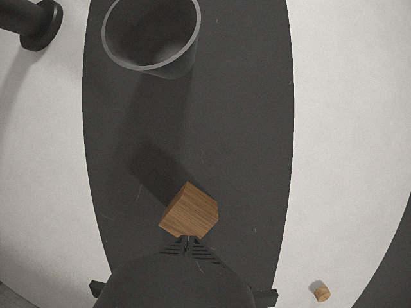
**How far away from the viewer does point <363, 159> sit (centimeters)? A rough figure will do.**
24 centimeters

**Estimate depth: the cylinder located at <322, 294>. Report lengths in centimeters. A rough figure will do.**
27 centimeters

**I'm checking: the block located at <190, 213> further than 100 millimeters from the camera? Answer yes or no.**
yes

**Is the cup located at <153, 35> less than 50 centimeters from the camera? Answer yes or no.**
yes

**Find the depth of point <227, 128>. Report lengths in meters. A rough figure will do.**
0.24 meters

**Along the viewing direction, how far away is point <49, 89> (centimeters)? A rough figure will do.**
23 centimeters

